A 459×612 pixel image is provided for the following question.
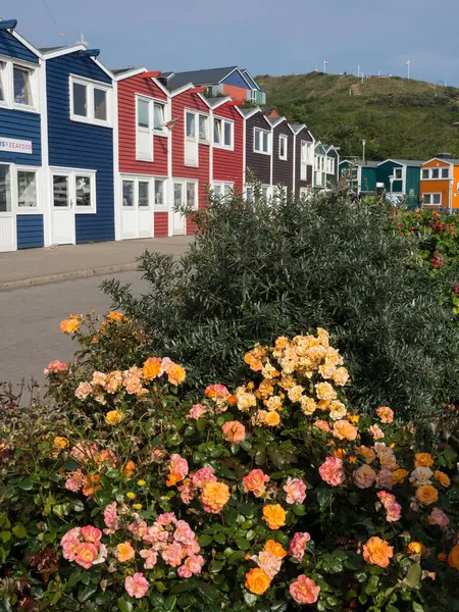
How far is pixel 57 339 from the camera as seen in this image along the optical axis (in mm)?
8031

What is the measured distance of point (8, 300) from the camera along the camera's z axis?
437 inches

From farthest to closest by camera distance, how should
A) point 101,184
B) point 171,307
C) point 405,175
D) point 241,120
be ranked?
1. point 405,175
2. point 241,120
3. point 101,184
4. point 171,307

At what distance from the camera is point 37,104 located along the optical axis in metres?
20.0

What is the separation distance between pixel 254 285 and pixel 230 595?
1.80 meters

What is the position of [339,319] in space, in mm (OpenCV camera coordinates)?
(589, 74, 3613)

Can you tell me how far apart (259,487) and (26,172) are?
1924 cm

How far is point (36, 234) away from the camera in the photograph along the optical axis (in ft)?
66.5

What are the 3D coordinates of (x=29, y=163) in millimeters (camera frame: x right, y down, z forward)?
(-5913, -4198, 19828)

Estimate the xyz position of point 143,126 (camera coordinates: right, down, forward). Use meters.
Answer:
(-3.29, -6.83, 25.64)

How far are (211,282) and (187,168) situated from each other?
25.7 meters

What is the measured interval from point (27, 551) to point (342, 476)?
1058 millimetres

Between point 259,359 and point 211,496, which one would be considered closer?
point 211,496

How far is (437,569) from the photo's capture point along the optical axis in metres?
1.96

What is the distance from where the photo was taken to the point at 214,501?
2078mm

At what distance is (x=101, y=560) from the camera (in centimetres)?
196

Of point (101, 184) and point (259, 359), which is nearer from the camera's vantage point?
point (259, 359)

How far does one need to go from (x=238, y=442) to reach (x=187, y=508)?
0.33 m

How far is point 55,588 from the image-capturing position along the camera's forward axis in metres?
2.00

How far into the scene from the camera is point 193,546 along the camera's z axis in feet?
6.62

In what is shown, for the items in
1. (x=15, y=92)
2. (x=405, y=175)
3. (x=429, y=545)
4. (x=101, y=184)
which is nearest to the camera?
(x=429, y=545)

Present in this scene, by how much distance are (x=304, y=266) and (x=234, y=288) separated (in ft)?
1.27

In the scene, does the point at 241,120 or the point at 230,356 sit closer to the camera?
the point at 230,356
